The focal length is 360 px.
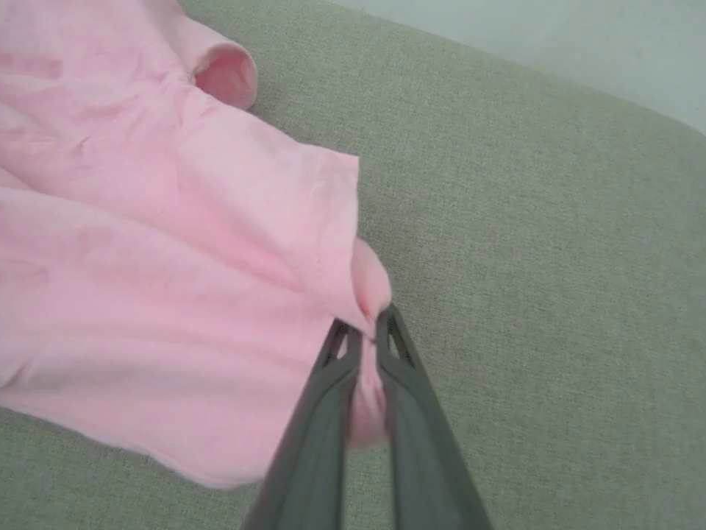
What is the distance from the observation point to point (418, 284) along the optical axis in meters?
0.21

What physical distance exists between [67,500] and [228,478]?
0.277ft

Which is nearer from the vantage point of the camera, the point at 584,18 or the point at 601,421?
the point at 601,421

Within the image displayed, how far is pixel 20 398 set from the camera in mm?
153

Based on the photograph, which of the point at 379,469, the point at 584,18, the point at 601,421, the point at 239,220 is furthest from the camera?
the point at 584,18

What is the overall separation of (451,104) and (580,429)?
24.0 cm

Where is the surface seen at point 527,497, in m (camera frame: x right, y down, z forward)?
(0.089, 0.119, 0.180)

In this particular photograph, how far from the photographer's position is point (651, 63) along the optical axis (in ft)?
1.29

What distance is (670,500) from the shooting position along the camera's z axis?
0.624ft

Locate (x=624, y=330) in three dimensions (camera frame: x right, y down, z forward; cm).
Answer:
(17.3, 4.2, 22.3)

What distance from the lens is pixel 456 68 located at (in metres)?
0.31

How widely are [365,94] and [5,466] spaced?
29.2cm

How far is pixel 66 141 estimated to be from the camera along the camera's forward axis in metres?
0.20

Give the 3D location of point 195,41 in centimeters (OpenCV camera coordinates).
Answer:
(-8.6, -12.1, 19.7)

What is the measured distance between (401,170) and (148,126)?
147mm

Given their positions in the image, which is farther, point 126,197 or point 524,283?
point 524,283

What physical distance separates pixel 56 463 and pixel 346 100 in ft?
0.86

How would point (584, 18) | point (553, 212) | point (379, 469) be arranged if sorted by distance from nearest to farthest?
point (379, 469), point (553, 212), point (584, 18)

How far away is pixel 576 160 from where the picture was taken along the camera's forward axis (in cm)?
28.2

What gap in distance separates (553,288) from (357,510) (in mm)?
170

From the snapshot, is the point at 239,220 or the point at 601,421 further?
the point at 601,421

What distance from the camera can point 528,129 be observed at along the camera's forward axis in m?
0.29

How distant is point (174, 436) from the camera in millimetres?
142
